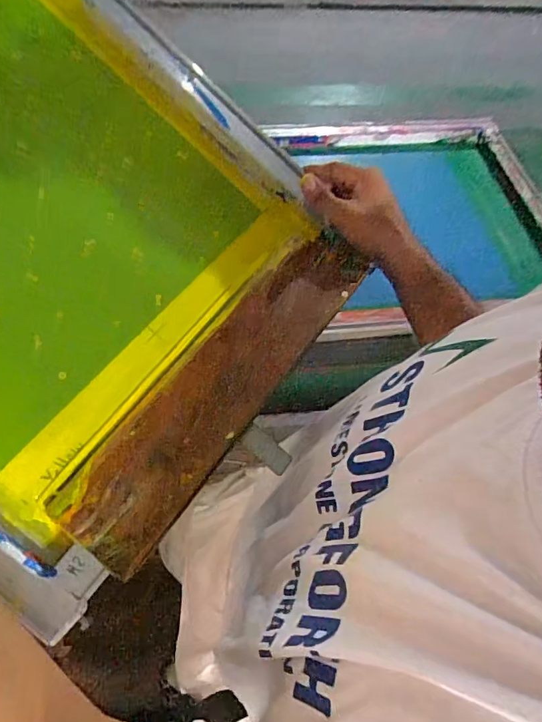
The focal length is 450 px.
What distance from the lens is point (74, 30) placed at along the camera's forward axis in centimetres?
51.8

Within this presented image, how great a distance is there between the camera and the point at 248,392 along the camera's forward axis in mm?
421

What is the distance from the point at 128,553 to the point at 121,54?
538 mm

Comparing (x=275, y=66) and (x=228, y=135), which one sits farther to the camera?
(x=275, y=66)

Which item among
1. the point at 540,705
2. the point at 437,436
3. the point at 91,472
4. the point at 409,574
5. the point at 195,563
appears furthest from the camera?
the point at 195,563

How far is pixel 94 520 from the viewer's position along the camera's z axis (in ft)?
1.14

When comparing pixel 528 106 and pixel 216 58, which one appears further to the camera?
pixel 216 58

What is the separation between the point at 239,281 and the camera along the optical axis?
504 mm

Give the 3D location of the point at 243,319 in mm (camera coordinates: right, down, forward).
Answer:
(-32, -40, 476)

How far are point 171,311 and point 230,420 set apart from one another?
145mm

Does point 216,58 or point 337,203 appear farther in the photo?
point 216,58

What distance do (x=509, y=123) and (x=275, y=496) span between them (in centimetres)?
106.0

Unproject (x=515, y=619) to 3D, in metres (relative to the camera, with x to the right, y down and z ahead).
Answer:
(0.088, 0.096, 0.170)

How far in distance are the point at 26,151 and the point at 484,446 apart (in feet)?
1.67

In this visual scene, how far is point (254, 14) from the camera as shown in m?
1.33

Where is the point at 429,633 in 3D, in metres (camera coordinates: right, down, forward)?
(0.063, 0.112, 0.185)

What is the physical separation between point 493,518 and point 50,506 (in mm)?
332

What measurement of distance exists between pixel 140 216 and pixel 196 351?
17.6 centimetres

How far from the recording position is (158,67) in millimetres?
529

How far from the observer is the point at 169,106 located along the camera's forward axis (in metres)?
0.53

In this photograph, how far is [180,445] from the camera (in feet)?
1.26

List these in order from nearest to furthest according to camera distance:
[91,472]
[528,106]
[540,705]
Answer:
[540,705] < [91,472] < [528,106]

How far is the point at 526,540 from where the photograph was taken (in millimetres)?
180
